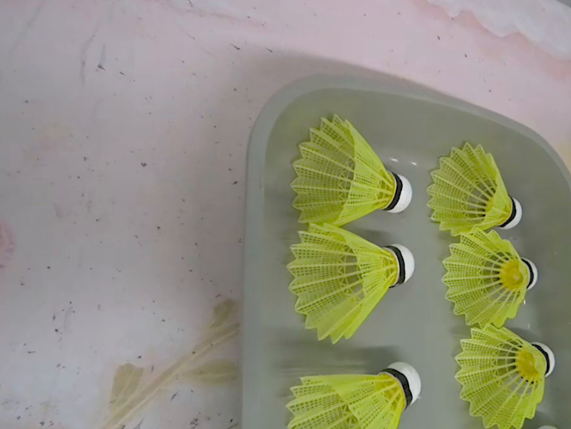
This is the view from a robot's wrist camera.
camera depth of the point at [151, 263]: 25.6 centimeters
viewer distance to the point at [255, 166]: 22.2 centimeters
range to the point at [10, 172]: 25.2 centimeters
direct distance the point at [407, 172]–the point at [255, 166]: 14.6 centimeters
depth at the point at [474, 309]: 29.4 centimeters
camera depth of the point at [407, 172]: 32.2 centimeters
